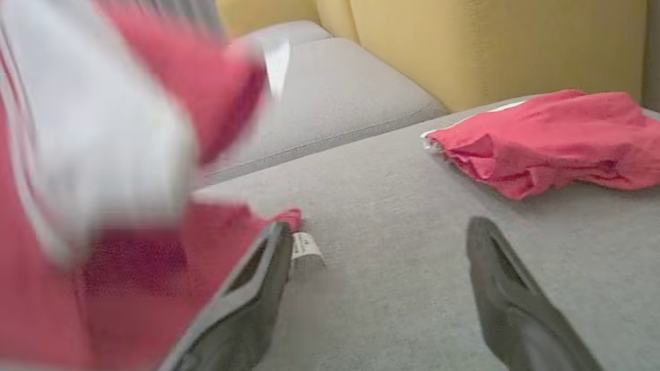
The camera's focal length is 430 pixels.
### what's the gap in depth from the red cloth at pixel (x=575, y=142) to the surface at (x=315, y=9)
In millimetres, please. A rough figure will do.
Around 2459 millimeters

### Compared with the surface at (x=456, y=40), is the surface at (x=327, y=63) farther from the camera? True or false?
True

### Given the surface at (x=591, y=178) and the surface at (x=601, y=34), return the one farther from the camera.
The surface at (x=601, y=34)

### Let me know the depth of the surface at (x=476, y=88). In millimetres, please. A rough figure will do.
Around 679 millimeters

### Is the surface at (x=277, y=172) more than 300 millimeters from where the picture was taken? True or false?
True

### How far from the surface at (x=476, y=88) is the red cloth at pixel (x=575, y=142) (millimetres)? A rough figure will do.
Around 424 millimeters

